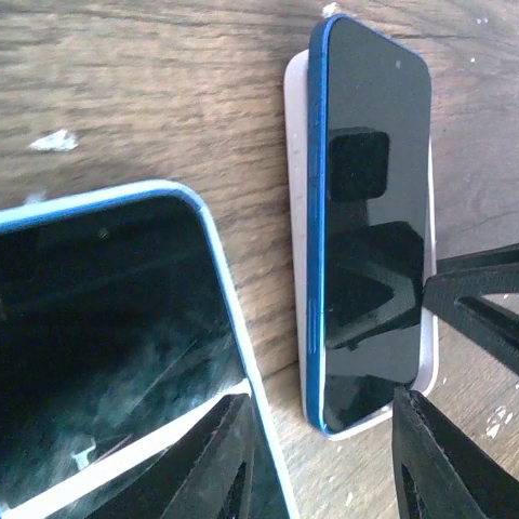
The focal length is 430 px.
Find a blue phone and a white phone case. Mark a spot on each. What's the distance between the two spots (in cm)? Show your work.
Blue phone: at (370, 85), depth: about 15.7 cm
White phone case: at (295, 75), depth: about 15.0 cm
Difference in the image plane: about 2.7 cm
Depth difference = 15.7 - 15.0 = 0.7 cm
Distance = sqrt(difference in the image plane^2 + depth difference^2) = sqrt(2.7^2 + 0.7^2) = 2.8 cm
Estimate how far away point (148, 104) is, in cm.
12.7
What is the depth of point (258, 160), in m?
0.153
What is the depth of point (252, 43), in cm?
14.9
